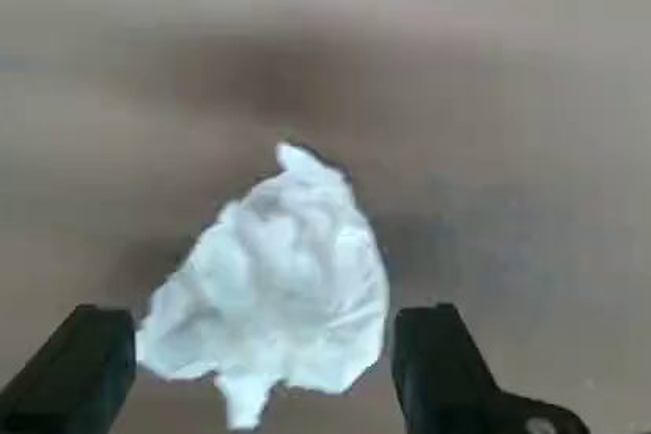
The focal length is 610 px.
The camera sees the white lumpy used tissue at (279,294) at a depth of 204 mm.
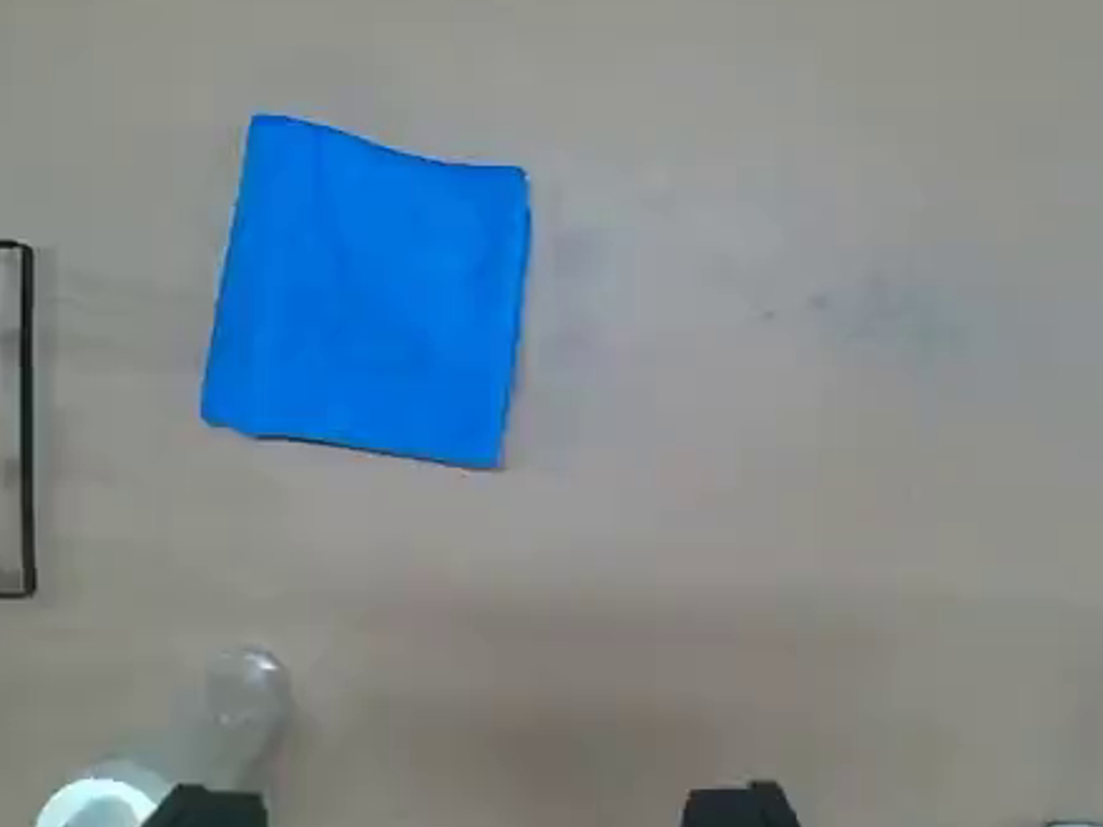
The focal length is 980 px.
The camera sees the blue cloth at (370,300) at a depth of 588 mm.
